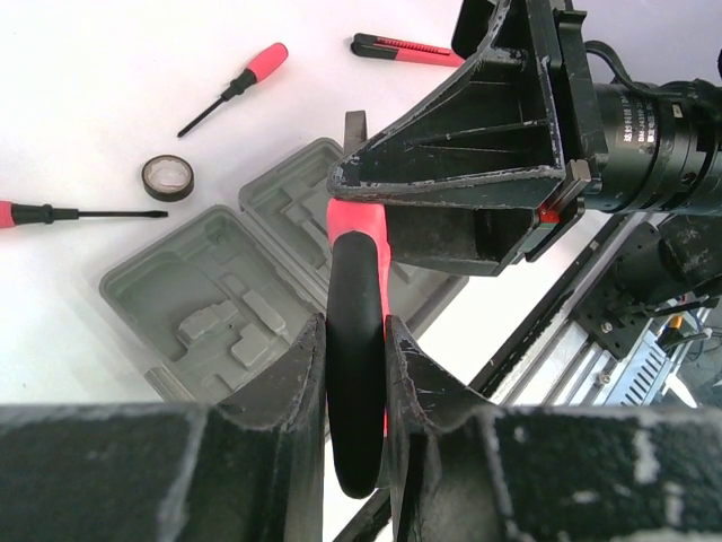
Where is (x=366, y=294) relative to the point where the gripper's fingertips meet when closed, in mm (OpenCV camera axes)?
(3, -12, -11)

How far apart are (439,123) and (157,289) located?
10.60 inches

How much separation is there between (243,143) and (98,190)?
13.5 centimetres

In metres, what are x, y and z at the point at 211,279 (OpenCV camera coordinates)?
(-0.125, 0.006, 0.360)

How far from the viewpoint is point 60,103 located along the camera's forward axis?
391 mm

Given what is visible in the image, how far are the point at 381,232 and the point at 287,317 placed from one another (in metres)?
0.22

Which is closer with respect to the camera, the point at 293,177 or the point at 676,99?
the point at 676,99

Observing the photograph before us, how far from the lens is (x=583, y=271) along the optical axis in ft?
1.63

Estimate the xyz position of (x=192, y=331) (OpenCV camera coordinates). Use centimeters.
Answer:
(-12.7, 4.4, 32.3)

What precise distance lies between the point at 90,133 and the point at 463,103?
36.1cm

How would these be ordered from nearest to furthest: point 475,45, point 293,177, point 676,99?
point 676,99, point 475,45, point 293,177

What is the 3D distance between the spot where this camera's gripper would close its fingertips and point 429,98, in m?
0.09

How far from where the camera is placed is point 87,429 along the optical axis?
3.3 cm

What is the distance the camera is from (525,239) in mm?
182

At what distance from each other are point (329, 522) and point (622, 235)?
466mm

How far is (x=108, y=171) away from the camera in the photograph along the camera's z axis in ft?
1.24

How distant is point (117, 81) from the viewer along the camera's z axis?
41.8cm

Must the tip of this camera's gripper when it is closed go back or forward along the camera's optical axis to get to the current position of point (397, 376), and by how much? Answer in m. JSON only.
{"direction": "back", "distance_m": 0.052}

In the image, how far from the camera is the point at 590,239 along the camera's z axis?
522 millimetres

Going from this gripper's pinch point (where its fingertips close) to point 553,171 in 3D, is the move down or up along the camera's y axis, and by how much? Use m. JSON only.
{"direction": "up", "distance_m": 0.052}

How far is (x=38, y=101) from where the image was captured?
1.266 feet

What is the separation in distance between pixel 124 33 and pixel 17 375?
0.35 m

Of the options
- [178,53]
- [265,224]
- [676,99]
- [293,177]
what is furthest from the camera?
[178,53]

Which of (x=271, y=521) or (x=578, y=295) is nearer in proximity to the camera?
(x=271, y=521)

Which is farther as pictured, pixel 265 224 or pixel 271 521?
pixel 265 224

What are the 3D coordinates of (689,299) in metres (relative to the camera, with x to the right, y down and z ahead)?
(0.369, 0.032, 0.492)

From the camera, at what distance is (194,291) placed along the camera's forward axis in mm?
351
